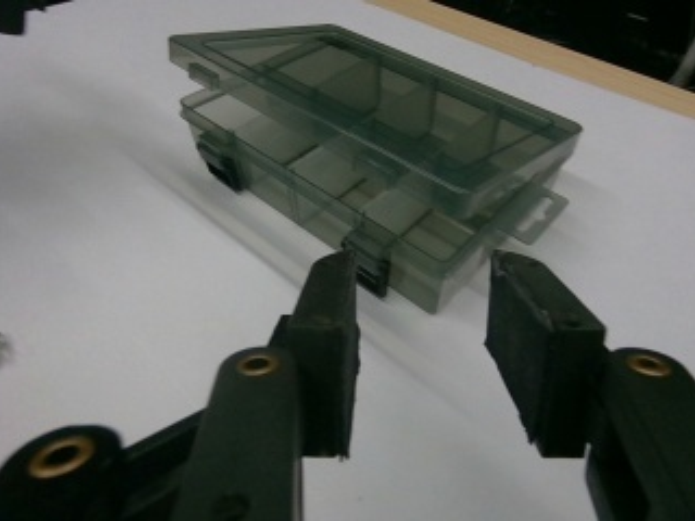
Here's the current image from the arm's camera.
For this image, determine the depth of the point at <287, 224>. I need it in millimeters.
That's 274 mm.
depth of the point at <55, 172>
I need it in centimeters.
Estimated at 31.1 cm.
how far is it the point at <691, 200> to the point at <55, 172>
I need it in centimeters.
It's about 40.1 cm.
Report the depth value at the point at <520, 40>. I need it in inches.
Depth: 19.0 in.
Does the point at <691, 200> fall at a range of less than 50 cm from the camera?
yes
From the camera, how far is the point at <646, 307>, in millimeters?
227 mm or so.
